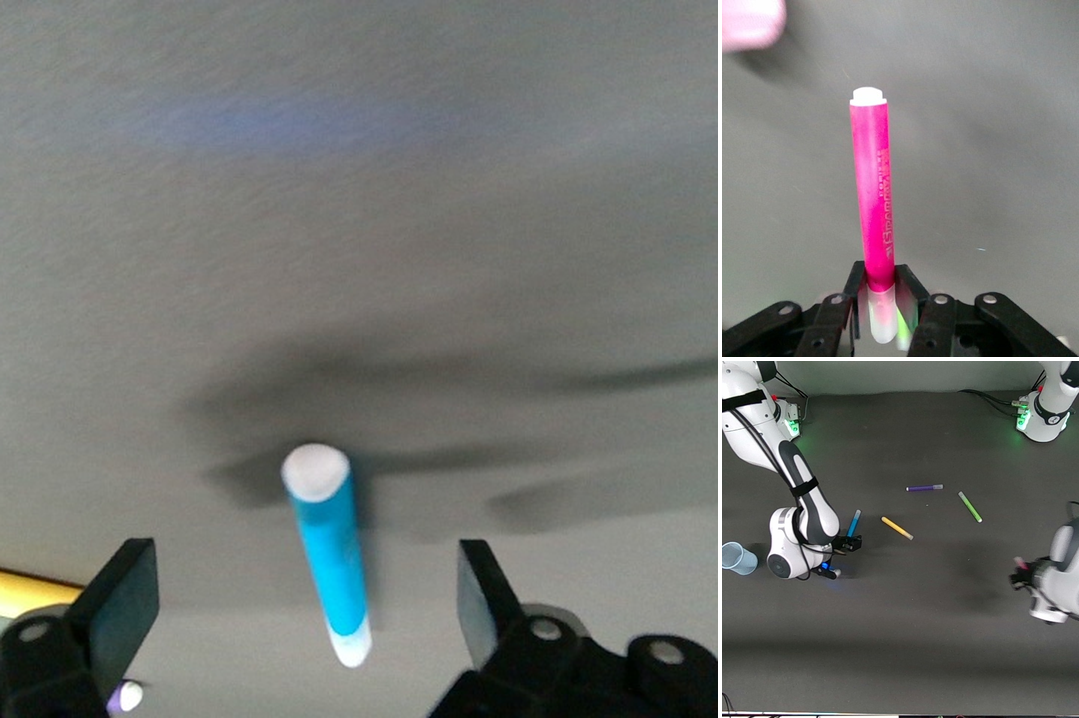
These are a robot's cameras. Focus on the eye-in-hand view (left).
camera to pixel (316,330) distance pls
4.4 in.
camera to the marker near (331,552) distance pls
6.0 in.
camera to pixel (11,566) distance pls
8.5 in.
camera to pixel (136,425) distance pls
5.5 in.
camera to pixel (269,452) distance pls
5.6 in.
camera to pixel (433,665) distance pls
9.7 in.
